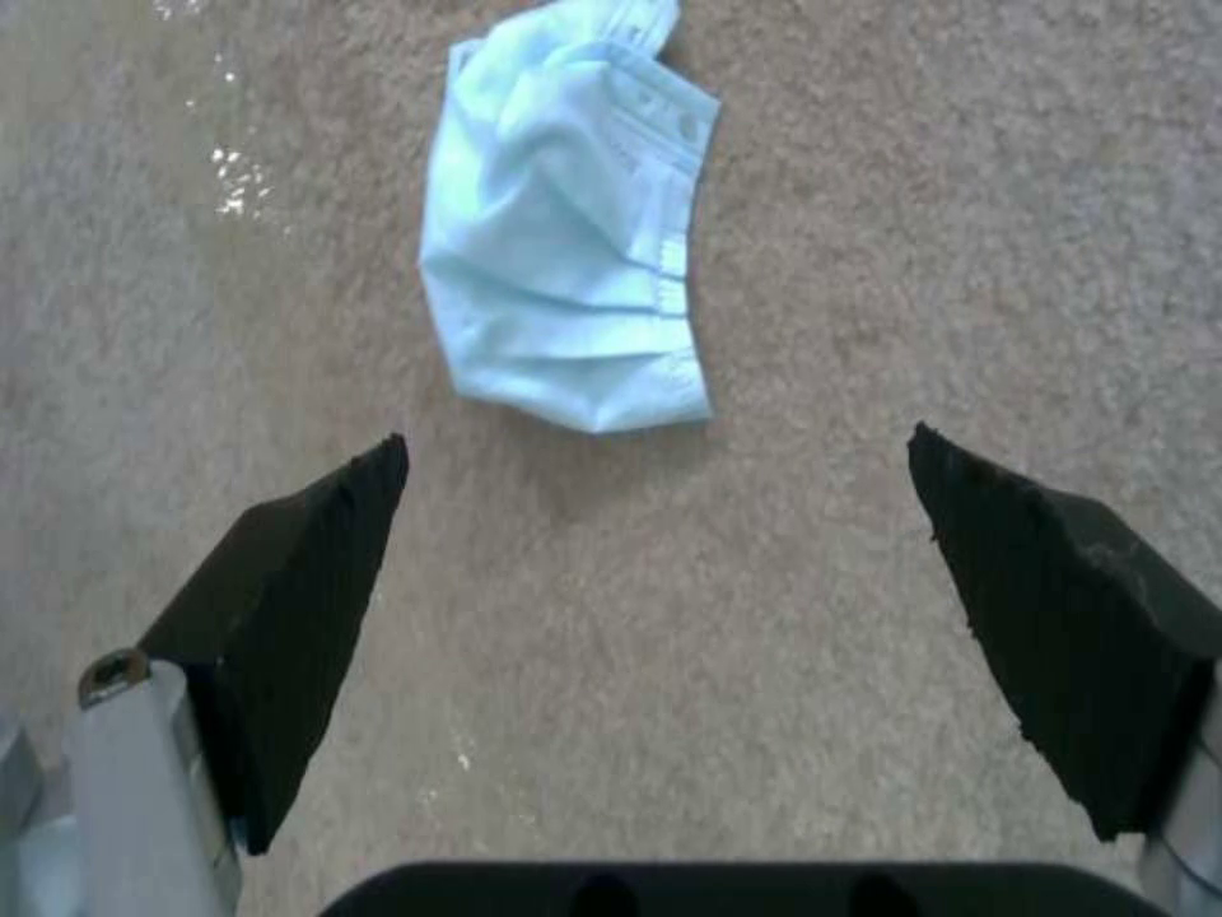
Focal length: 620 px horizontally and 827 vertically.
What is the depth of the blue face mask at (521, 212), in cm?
18.1
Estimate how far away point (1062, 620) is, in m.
0.09
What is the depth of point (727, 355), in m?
0.19
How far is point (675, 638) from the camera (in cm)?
19.9
